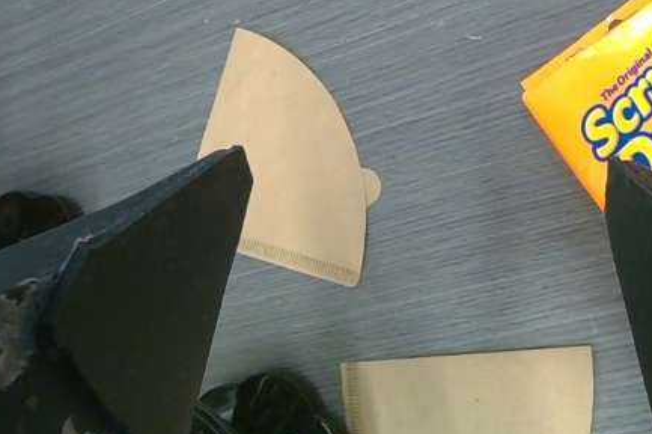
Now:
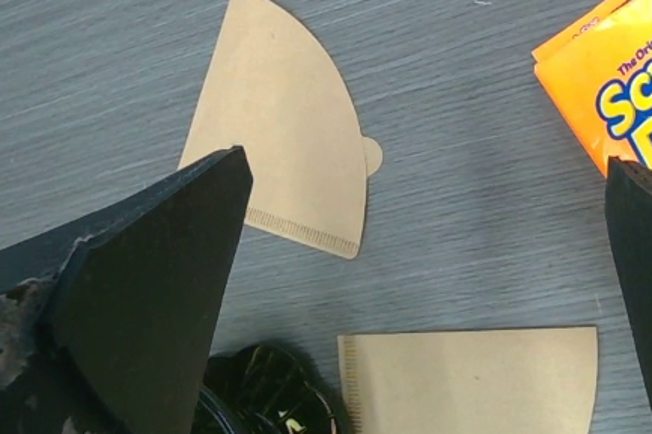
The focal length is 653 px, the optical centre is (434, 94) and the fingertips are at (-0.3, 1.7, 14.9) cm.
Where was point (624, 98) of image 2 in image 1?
[607, 122]
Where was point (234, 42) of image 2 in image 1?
[237, 81]
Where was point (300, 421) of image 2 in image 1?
out of view
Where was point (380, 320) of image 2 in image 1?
[381, 346]
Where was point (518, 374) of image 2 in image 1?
[517, 394]
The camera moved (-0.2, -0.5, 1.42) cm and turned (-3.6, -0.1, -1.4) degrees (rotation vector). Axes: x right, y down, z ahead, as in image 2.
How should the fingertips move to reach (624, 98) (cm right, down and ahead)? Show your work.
In image 1: (607, 122)
Lens distortion: small
Without the rotation = (607, 122) rotated by (3.6, 0.1, 1.4) degrees = (608, 85)
Shift in x = 608 - 624 = -16 px
Pixels from centre = 608 - 434 = 174 px
Depth = (focal length * move right - pixels from centre * move ahead) / shift = (653 * (-0.2) - 174 * 1.42) / (-16) = (-130.6 - 247.08) / (-16) = -377.68 / (-16) = 23.6 cm
Right of the camera = (x - centre x) * depth / focal length = (624 - 434) * 23.6 / 653 = 6.9 cm
Down from the camera = (y - centre y) * depth / focal length = (98 - 94) * 23.6 / 653 = 0.1 cm
Offset = (right, down, depth) - fingertips = (6.9, 0.1, 23.6) - (-0.3, 1.7, 14.9) = (7.2, -1.6, 8.7) cm
Between the fingers? no
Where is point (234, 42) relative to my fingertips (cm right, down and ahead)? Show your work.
In image 1: (237, 81)
Lens distortion: small
Without the rotation = (237, 81) rotated by (3.6, 0.1, 1.4) degrees = (238, 35)
Shift in y = 35 - 42 = -7 px, too small to triangulate
Depth ~ 35.1 cm
Right of the camera = (x - centre x) * depth / focal length = (234 - 434) * 35.1 / 653 = -10.8 cm
Down from the camera = (y - centre y) * depth / focal length = (42 - 94) * 35.1 / 653 = -2.8 cm
Offset = (right, down, depth) - fingertips = (-10.8, -2.8, 35.1) - (-0.3, 1.7, 14.9) = (-10.5, -4.5, 20.2) cm
Between the fingers? no
